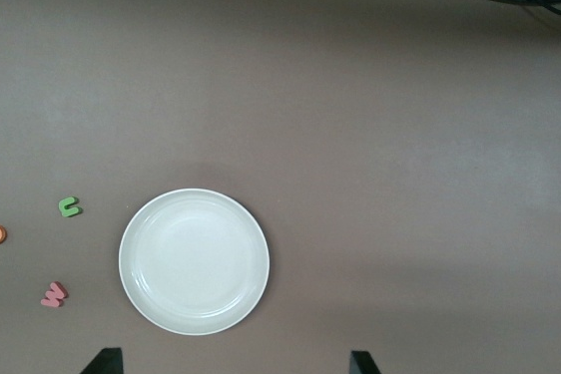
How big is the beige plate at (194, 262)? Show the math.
Actual span ≈ 19.9 cm
Opposite edges: (119, 262), (270, 262)
Apparent span = 270 − 119 = 151 px
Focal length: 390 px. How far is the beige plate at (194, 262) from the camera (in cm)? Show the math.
Distance from the camera = focal length × actual span / apparent span = 390 × 19.9 / 151 = 51.4 cm
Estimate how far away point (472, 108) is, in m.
0.517
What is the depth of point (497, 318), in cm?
54.7
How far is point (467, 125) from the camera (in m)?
0.520
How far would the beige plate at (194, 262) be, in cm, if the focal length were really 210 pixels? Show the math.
Distance from the camera = focal length × actual span / apparent span = 210 × 19.9 / 151 = 27.7 cm
